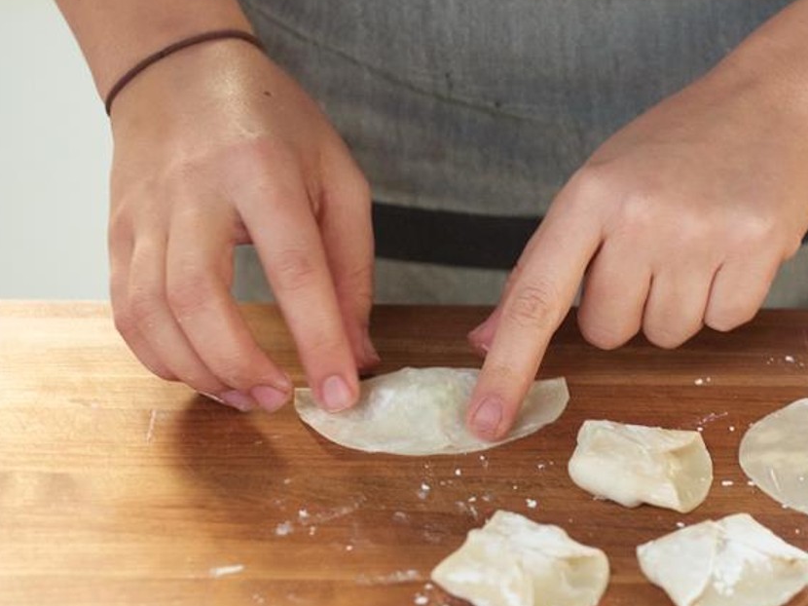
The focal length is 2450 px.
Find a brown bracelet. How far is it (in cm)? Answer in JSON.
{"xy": [168, 53], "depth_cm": 83.6}
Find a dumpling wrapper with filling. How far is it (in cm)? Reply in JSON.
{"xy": [423, 411], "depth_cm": 82.2}
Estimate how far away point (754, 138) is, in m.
0.817
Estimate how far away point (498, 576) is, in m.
0.731
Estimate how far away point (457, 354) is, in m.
0.877
